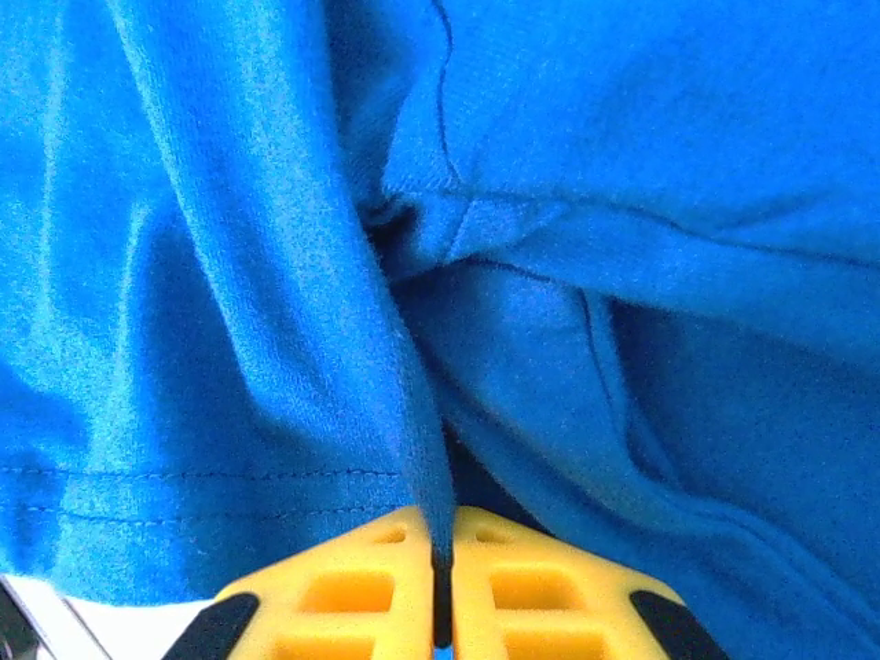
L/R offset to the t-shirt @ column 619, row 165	Right: 1.8cm
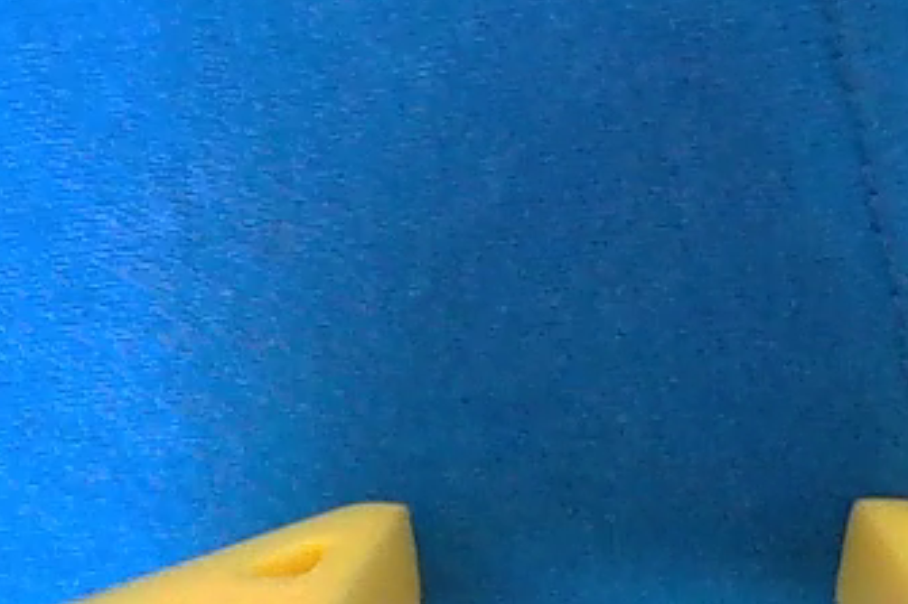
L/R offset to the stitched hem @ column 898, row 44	Right: 2.1cm
